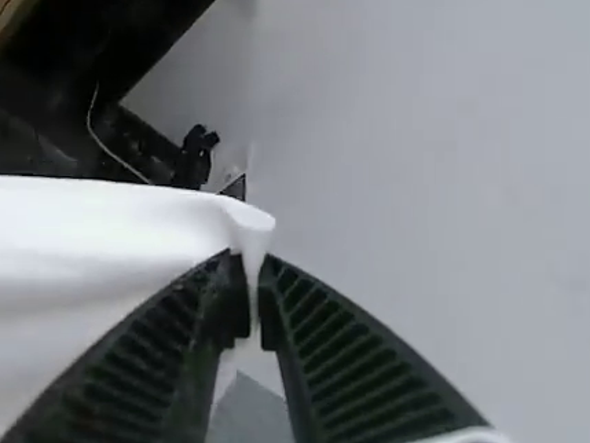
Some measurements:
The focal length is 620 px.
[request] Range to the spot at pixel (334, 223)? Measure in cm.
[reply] 81.9
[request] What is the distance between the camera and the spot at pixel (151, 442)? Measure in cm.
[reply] 8.5
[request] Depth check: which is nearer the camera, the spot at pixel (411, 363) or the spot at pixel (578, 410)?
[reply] spot at pixel (411, 363)
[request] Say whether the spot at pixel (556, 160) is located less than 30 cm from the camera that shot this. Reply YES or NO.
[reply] NO.
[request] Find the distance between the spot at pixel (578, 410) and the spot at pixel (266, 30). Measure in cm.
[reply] 80.3
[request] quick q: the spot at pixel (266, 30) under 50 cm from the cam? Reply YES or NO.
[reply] NO.
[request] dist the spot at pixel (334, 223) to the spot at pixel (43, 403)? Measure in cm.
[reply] 73.5
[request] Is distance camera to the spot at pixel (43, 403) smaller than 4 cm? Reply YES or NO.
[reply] NO.
